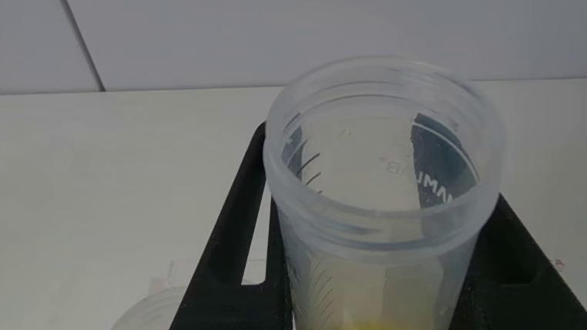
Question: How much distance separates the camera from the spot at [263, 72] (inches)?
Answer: approximately 13.1 inches

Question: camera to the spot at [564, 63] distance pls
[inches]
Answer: approximately 12.9 inches

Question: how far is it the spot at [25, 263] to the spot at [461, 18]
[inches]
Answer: approximately 11.3 inches

